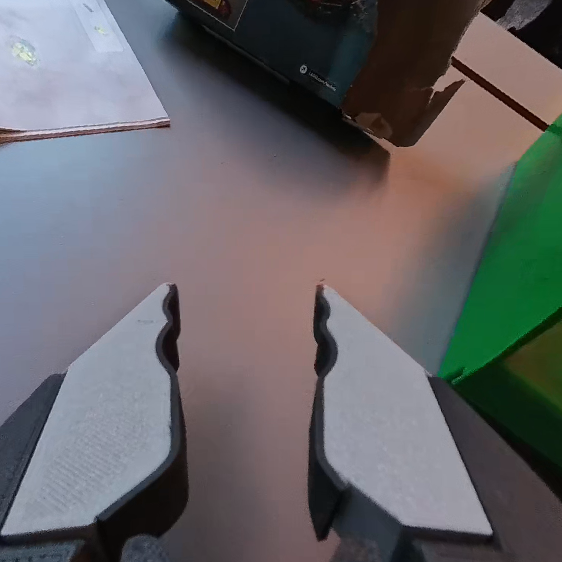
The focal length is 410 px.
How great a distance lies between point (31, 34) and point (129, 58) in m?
0.05

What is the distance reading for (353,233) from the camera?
25.3 centimetres

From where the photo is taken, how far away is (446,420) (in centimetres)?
8.2

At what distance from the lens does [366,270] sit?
0.24 metres

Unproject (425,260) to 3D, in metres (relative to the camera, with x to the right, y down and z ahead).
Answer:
(0.087, -0.010, 0.263)

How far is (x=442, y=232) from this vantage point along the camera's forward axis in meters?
0.29

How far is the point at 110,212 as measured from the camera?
0.644 feet

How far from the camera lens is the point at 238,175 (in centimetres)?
24.3

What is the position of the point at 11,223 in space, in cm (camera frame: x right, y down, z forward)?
(-11.8, -2.4, 17.4)

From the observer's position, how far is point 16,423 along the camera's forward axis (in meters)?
0.07

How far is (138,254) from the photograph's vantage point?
7.45 inches

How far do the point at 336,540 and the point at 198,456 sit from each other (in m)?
0.06

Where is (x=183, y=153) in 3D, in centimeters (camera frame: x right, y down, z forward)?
(-5.6, -7.0, 23.6)

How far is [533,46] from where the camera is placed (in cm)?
186.9

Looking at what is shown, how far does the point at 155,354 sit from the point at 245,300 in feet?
0.34
